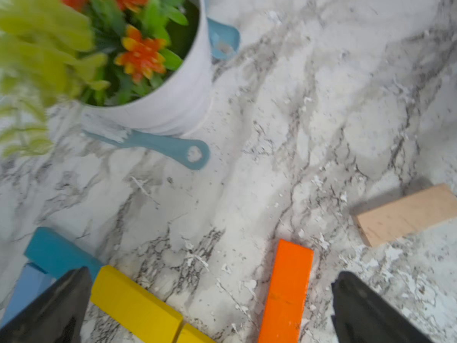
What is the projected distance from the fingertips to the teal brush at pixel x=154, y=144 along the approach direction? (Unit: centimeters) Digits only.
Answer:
19.0
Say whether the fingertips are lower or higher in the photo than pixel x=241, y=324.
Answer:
higher
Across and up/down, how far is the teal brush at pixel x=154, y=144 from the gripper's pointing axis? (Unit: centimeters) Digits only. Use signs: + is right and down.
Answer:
(-5.8, 5.0)
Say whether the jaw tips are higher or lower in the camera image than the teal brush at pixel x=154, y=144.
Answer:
lower
